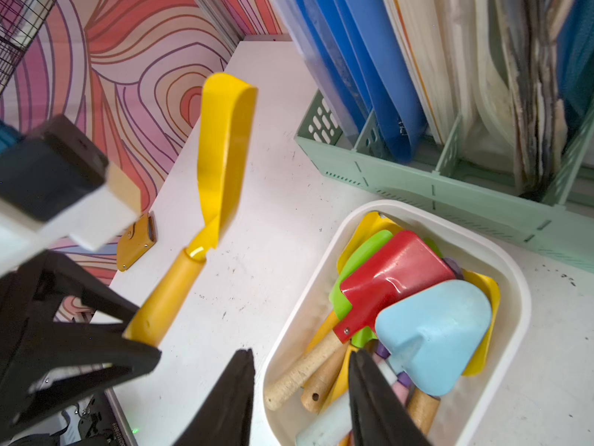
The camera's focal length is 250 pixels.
If the red shovel near 403,268 were pushed a little toward the right edge of the frame, would it get farther from the centre?
Yes.
To blur out the part of the storage box near 475,251 for privacy, which half of the image should I blur, right or left?
Right.
